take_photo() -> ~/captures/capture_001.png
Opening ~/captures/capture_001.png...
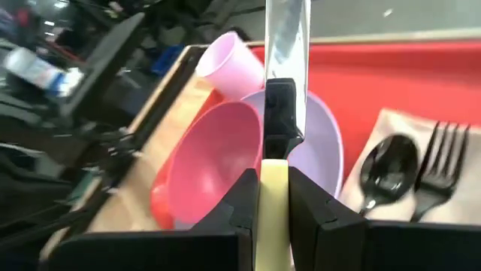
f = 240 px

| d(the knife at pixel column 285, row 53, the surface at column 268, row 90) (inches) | 0.8 |
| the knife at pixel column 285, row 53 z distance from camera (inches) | 4.3 |
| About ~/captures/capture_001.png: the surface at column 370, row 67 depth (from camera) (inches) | 11.7 |
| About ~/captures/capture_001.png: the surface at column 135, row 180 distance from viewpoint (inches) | 22.2 |
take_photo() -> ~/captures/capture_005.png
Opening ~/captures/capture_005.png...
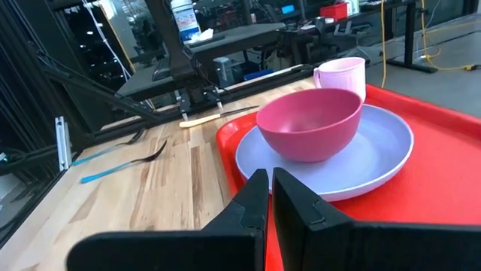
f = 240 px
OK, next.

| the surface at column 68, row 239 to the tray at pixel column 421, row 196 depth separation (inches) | 3.7 |
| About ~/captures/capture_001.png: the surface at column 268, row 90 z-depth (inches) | 4.2 |
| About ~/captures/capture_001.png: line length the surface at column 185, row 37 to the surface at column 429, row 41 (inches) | 133.0 |
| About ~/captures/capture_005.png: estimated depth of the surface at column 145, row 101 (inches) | 40.4 |
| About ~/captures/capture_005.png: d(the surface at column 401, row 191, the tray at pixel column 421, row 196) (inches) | 0.8 |
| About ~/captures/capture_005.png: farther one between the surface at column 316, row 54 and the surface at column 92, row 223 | surface at column 316, row 54 |
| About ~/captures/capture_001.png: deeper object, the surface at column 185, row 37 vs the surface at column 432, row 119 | surface at column 185, row 37 |
